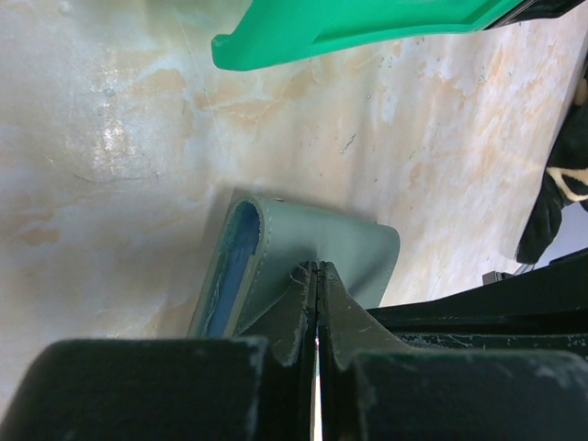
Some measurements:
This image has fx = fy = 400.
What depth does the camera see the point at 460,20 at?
0.130 meters
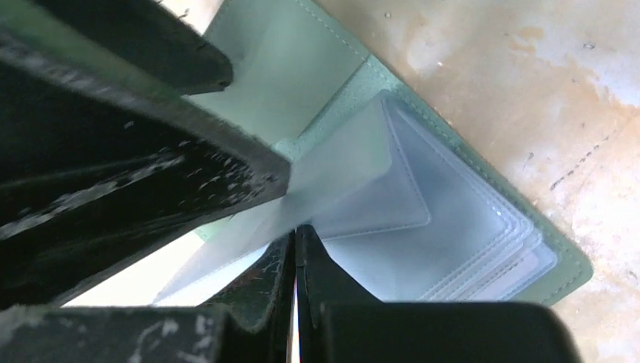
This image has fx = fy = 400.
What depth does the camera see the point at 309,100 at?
0.156 meters
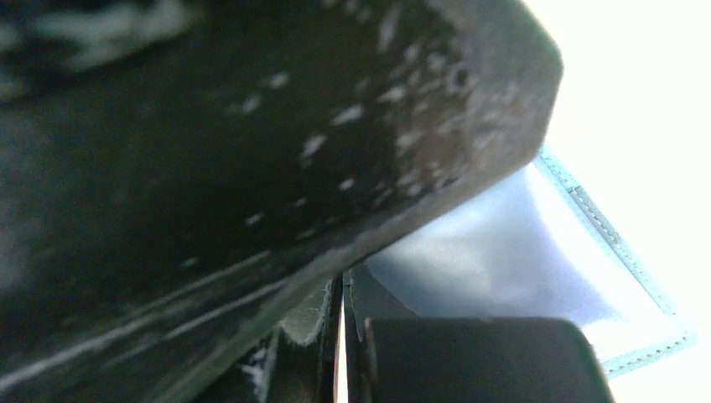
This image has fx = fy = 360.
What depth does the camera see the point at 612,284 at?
0.119 meters
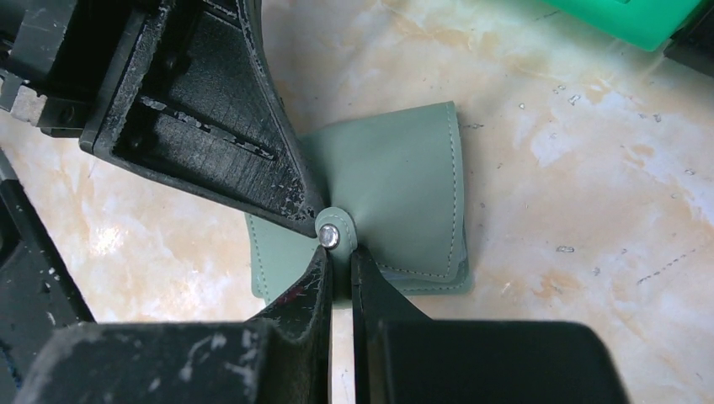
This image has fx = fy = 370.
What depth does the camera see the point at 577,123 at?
0.141 meters
